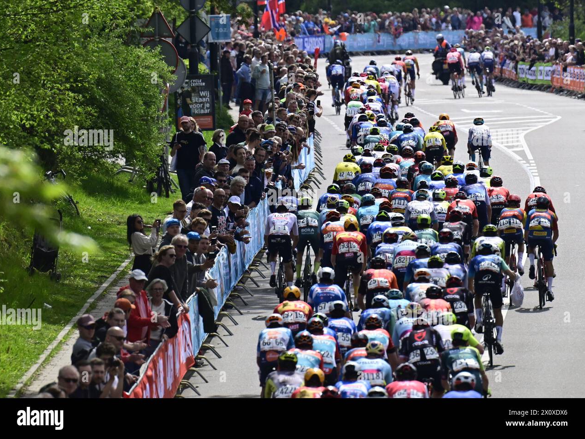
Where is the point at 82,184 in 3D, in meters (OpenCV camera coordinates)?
(-4.56, -0.75, 25.23)

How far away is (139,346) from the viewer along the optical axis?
1197 cm

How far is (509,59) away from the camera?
52.0m

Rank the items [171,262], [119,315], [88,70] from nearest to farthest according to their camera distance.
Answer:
[119,315], [171,262], [88,70]

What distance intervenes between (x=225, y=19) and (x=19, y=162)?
25.5 metres

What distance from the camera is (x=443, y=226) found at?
18.2m

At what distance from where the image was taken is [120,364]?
414 inches

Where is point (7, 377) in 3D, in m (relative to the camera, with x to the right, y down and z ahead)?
(-3.45, 1.90, 14.01)

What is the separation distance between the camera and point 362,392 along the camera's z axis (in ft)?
34.8

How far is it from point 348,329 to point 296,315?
623mm

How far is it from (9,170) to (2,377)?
9749mm

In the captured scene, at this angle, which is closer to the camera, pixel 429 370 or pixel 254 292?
pixel 429 370

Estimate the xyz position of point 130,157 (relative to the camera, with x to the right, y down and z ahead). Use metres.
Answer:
(-2.76, -1.05, 19.80)

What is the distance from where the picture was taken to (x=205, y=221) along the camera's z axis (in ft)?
51.5

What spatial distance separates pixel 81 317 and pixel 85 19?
584 cm

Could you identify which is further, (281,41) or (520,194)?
(281,41)

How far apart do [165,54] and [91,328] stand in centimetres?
1155

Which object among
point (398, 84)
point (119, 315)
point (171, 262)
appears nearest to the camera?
point (119, 315)

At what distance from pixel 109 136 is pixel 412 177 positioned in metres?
6.01

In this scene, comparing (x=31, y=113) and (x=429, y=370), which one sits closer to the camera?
(x=429, y=370)

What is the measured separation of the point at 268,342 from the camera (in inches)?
490

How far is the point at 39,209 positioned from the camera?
483cm

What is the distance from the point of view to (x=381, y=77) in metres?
36.4
